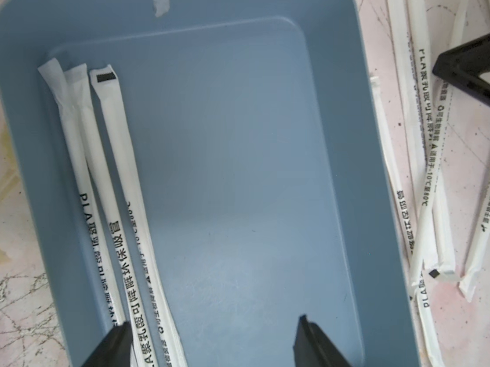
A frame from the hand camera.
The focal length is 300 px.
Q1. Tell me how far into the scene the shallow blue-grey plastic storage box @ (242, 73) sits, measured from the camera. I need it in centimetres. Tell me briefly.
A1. Looks like 19.0 cm.

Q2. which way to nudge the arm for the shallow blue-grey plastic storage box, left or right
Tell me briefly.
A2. Right, no doubt.

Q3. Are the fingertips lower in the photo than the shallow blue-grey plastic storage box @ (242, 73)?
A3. Yes.

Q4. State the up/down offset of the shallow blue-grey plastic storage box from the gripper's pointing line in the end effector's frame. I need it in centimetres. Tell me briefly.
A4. That's 5.8 cm up, gripper frame.

